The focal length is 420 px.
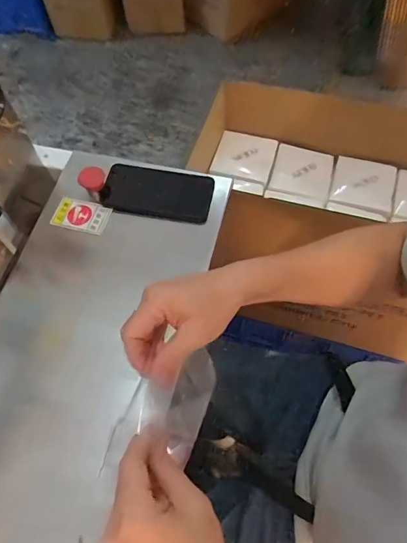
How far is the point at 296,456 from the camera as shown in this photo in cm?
62.1

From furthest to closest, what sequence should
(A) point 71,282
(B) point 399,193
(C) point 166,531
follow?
(B) point 399,193 → (A) point 71,282 → (C) point 166,531

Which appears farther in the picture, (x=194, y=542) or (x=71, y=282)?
(x=71, y=282)

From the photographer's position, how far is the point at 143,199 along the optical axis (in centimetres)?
63.3

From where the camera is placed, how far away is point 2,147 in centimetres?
63.2

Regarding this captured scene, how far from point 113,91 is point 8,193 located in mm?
1397

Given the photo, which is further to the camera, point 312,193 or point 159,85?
point 159,85

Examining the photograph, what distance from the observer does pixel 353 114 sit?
0.80m

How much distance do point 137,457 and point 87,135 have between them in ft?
5.28

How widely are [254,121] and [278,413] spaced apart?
1.889 ft

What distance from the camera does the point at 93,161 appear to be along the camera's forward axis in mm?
694

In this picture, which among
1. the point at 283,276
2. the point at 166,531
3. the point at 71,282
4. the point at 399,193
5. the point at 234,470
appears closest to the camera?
the point at 166,531

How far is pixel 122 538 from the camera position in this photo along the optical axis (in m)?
0.27

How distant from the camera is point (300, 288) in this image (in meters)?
0.42

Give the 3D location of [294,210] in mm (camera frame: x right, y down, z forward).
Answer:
(142, -96, 665)

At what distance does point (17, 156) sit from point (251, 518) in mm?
628

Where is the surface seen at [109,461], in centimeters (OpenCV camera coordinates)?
(-10.2, 20.6, 45.5)

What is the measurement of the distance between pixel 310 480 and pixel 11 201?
0.60 m

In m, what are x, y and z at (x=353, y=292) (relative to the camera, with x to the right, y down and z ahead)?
(0.158, 0.022, 0.447)

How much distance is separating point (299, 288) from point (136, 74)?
1689mm

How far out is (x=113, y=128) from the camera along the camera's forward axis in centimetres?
176.9

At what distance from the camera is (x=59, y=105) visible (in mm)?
1707

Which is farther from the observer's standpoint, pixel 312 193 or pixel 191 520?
pixel 312 193
